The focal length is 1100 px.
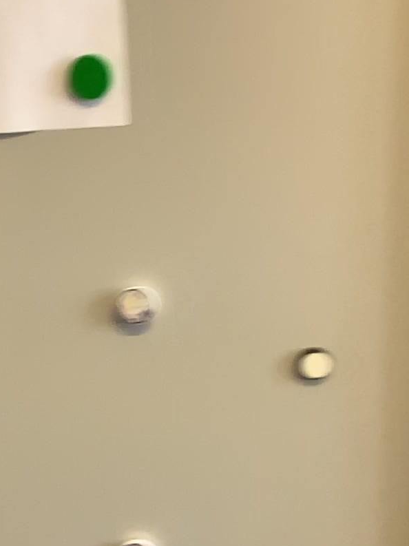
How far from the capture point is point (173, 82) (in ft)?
2.62

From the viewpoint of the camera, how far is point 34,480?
87cm

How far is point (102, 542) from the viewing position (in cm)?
89

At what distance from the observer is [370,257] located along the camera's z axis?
834mm

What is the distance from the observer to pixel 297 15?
0.79 m

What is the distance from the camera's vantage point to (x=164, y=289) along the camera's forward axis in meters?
0.84

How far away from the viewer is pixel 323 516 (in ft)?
2.92

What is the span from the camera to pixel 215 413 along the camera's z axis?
0.86m

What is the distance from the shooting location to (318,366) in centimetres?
86
